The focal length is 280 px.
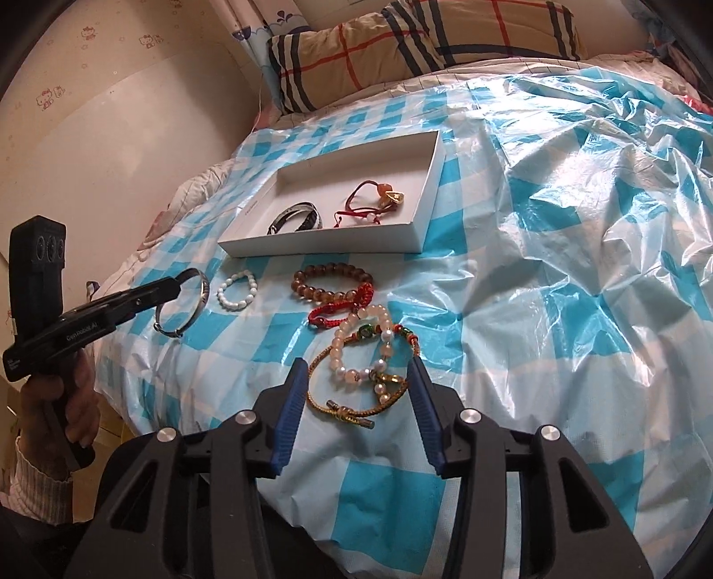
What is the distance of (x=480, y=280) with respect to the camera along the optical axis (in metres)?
0.178

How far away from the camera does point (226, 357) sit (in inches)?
8.67

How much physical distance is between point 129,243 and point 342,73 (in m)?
0.939

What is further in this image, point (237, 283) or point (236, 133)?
point (236, 133)

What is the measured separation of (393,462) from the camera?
11.7 centimetres

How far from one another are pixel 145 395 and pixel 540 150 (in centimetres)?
53.5

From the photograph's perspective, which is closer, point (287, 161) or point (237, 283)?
point (237, 283)

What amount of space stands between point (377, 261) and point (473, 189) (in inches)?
4.75

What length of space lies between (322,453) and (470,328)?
0.379 ft

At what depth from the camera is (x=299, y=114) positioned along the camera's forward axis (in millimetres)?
903

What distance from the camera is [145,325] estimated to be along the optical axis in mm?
335

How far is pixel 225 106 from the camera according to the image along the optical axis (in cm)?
92.6

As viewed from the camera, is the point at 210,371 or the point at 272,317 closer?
the point at 210,371

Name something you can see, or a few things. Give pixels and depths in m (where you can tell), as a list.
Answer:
- silver bangle (196, 303)
- box (321, 245): 0.271 m

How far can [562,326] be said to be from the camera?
12.2cm

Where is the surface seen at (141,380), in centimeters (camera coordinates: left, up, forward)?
(30.4, -11.5, 28.3)

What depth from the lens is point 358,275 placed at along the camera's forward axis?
23.7cm

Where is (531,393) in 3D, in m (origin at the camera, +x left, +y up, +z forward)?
(-0.083, -0.045, 0.107)
